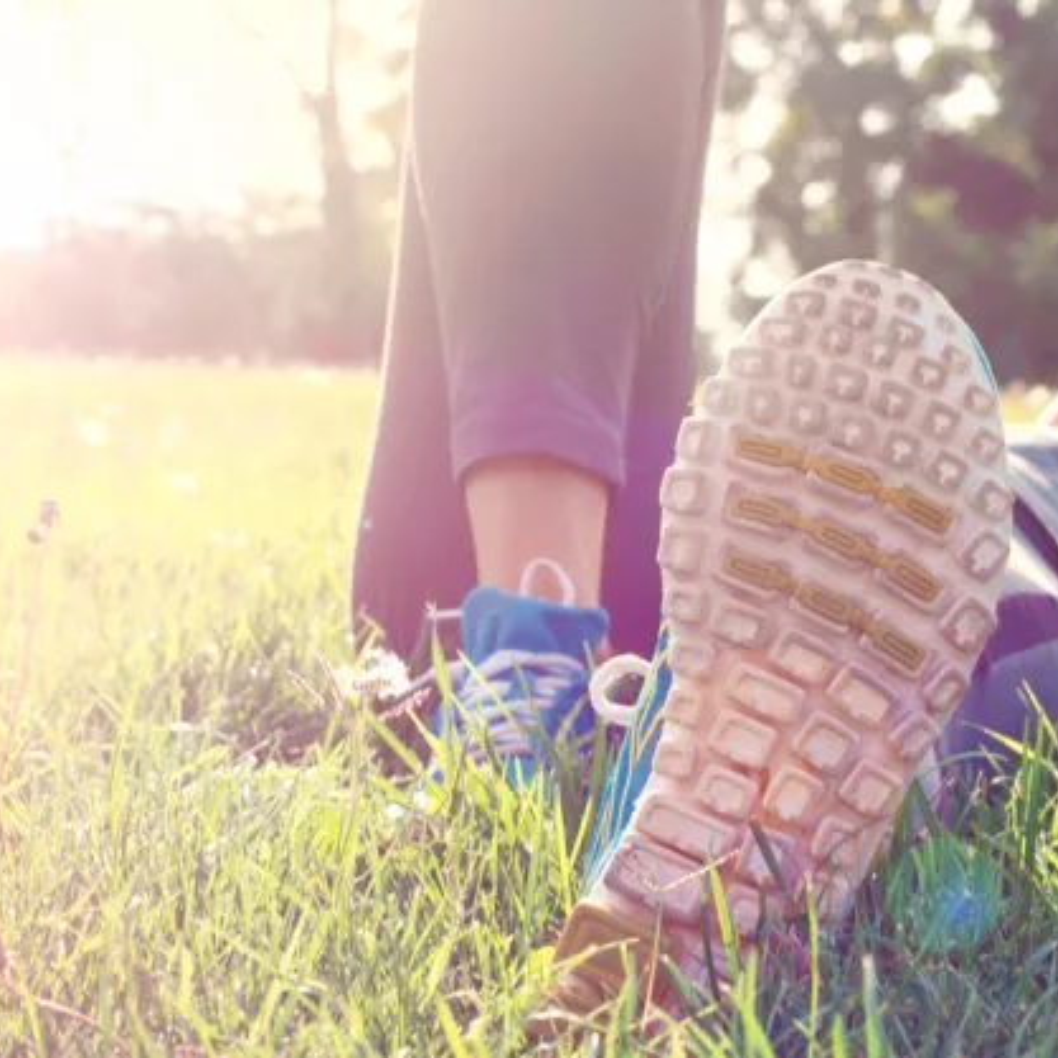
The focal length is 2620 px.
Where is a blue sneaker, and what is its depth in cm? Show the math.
Pixel: (795, 627)
Endpoints: (663, 1003), (922, 282)
Span in pixels = √((922 − 663)² + (1003 − 282)²) = 766 px
Actual span ≈ 25.0 cm
Distance from the camera = focal length × actual span ÷ span in pixels = 2620 × 25.0 ÷ 766 = 85.5 cm
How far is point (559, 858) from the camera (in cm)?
92.4
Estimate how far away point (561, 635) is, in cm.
103.2
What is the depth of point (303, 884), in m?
0.913
